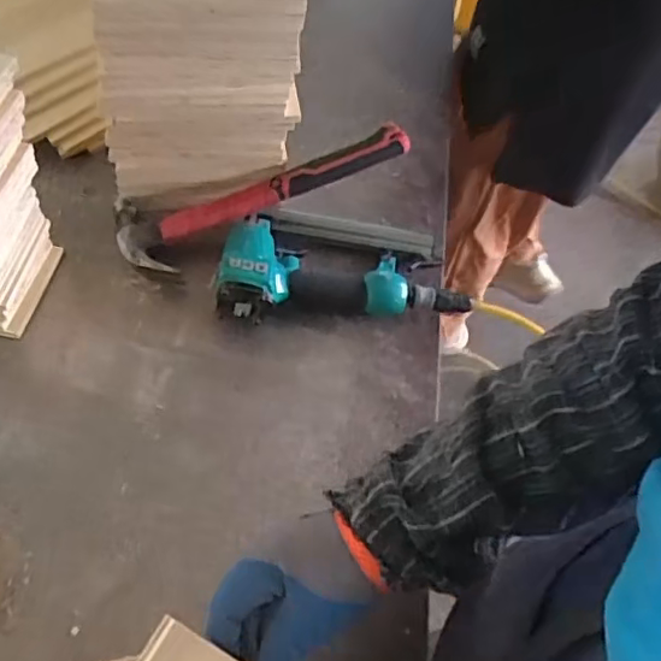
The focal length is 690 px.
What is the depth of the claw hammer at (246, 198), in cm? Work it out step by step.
Opposite edges: (122, 255), (409, 146)
Actual size across the view ≈ 33.7 cm
Apparent size = √((409 - 122)² + (255 - 146)²) = 307 px
Depth = focal length · actual size / apparent size = 690 · 33.7 / 307 = 75.7 cm
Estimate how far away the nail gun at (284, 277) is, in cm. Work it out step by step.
Opposite edges: (215, 306), (469, 301)
Actual size across the view ≈ 27.2 cm
Apparent size = √((469 - 215)² + (306 - 301)²) = 254 px
Depth = focal length · actual size / apparent size = 690 · 27.2 / 254 = 73.9 cm
